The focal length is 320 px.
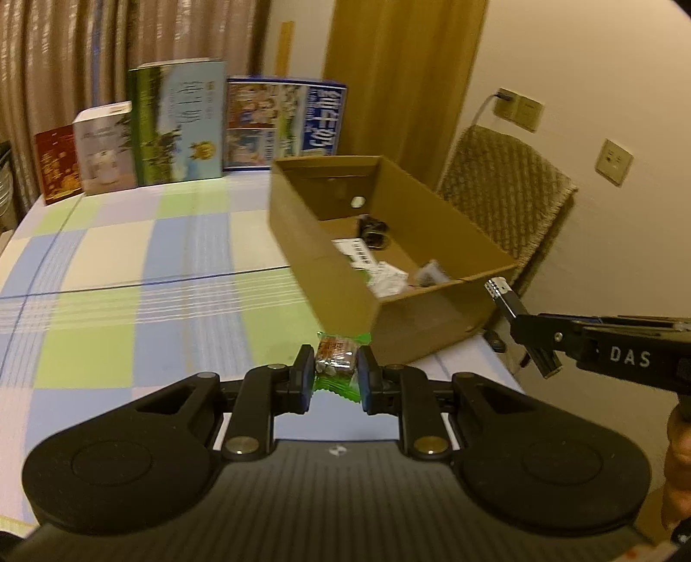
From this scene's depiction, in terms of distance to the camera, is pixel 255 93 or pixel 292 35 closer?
pixel 255 93

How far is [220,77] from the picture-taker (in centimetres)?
54.0

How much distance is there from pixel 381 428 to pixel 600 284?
714 millimetres

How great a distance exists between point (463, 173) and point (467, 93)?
300mm

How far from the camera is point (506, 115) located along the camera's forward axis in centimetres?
79.5

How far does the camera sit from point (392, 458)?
5.7 centimetres

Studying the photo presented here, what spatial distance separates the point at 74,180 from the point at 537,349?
2.800 ft

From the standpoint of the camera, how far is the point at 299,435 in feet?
0.969

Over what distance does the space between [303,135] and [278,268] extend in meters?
0.403

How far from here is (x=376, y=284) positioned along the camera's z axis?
16.07 inches

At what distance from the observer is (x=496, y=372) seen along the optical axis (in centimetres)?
38.9

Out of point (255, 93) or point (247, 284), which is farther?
point (255, 93)

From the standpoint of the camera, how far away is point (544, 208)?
686mm

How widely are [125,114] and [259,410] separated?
0.693 meters

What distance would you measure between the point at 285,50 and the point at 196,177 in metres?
0.657

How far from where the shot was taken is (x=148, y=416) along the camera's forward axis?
0.206 feet

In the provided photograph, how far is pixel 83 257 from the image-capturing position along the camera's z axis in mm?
426

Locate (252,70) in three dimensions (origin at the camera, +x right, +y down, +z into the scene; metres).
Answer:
(-0.413, -0.993, 1.316)

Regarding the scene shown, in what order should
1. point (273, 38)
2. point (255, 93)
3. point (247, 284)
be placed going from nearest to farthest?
1. point (247, 284)
2. point (255, 93)
3. point (273, 38)

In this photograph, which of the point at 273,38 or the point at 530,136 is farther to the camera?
the point at 273,38

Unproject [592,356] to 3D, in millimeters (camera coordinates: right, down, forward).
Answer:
(116, 38, 109)

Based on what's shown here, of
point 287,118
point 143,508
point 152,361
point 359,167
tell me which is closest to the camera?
point 143,508

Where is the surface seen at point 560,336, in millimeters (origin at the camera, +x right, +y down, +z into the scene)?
(123, 34, 144)
